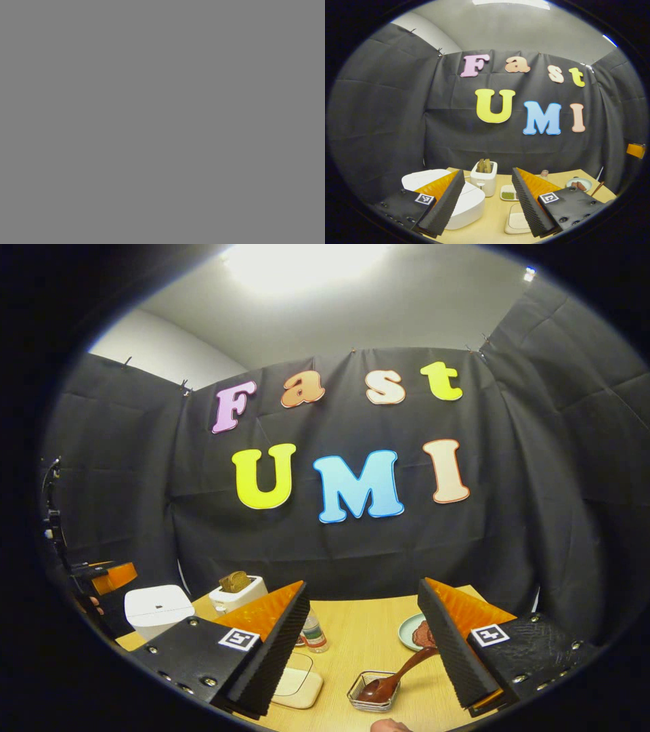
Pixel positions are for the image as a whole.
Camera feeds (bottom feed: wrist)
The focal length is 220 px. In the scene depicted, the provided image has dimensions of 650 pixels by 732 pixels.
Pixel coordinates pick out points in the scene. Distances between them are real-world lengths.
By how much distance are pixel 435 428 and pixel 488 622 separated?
0.982 m

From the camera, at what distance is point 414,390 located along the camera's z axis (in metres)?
0.911

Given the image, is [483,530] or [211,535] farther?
[211,535]

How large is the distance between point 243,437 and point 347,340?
2.283 meters

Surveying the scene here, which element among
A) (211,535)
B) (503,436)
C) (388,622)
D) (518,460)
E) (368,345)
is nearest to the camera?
(388,622)

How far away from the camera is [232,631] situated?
6.8 centimetres

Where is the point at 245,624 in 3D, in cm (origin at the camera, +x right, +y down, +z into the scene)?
(-4.4, 7.5, 8.3)

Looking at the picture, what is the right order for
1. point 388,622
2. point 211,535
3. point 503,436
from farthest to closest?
1. point 211,535
2. point 503,436
3. point 388,622

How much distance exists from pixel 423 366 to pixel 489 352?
409mm

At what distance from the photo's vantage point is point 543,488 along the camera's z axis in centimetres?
46.9

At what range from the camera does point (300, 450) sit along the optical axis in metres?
0.996

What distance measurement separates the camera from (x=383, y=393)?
37.28 inches

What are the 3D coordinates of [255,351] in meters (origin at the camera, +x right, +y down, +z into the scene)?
(-1.061, -2.103, 2.320)

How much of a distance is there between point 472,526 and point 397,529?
33.8cm

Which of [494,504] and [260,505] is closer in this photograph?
[494,504]

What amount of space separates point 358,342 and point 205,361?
6.395 ft

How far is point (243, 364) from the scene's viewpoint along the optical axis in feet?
8.469

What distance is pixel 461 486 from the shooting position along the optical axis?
0.798 m

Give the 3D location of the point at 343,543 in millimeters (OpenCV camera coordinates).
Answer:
(75, 273, 909)

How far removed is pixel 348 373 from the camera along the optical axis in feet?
3.282

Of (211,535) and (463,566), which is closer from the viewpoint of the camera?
(463,566)

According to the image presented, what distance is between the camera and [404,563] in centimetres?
83.1

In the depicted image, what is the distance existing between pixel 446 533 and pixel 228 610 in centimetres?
88.6
